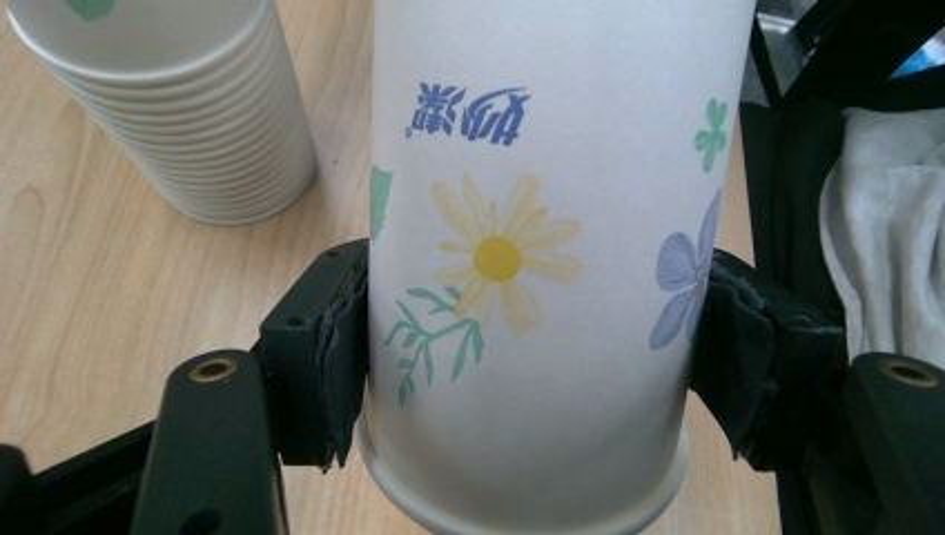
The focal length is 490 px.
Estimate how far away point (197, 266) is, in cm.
21.3
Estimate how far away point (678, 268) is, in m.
0.069
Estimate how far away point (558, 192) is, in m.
0.063
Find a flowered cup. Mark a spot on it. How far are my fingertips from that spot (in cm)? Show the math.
Where the fingertips would meet: pixel (513, 299), depth ≈ 11.4 cm
Flowered cup: pixel (556, 101), depth ≈ 5.9 cm
Forward = object depth − fingertip depth = 5.9 − 11.4 = -5.5 cm
Right of the fingertips ≈ 0.1 cm
Down from the fingertips ≈ -2.8 cm
Distance = √(forward² + right² + down²) = √((-5.5)² + 0.1² + (-2.8)²) = 6.2 cm
